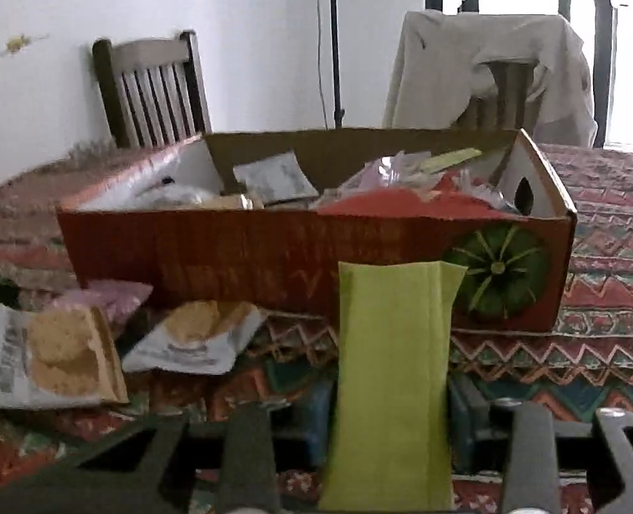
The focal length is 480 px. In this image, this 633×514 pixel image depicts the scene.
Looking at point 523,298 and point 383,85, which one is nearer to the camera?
point 523,298

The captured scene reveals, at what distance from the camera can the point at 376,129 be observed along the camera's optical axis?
442 mm

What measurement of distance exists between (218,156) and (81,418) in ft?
1.11

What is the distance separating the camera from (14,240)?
47.1 cm

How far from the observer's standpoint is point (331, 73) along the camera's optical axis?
1.81 meters

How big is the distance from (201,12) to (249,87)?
1.308ft

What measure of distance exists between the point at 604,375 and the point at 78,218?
329 millimetres

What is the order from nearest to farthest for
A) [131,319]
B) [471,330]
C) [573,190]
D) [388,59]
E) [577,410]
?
[577,410]
[471,330]
[131,319]
[573,190]
[388,59]

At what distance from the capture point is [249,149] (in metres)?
0.49

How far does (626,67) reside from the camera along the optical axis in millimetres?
2717

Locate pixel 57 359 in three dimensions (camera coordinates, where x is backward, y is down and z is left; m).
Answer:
(-0.218, 0.051, 0.136)

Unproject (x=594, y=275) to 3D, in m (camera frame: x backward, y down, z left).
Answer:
(-0.292, 0.012, -0.191)

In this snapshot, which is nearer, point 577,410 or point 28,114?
point 577,410

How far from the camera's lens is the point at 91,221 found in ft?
0.96

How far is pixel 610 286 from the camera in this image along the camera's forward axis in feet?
0.91

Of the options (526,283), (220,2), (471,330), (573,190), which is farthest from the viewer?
(220,2)

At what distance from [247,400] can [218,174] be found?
0.33 meters

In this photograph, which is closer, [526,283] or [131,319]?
[526,283]

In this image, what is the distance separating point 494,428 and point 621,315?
213 millimetres

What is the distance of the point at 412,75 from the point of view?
1.17 meters

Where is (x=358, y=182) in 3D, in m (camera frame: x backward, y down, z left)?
(-0.348, -0.054, -0.030)

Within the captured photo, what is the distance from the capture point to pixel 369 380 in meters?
0.12

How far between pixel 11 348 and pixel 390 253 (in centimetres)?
20.7
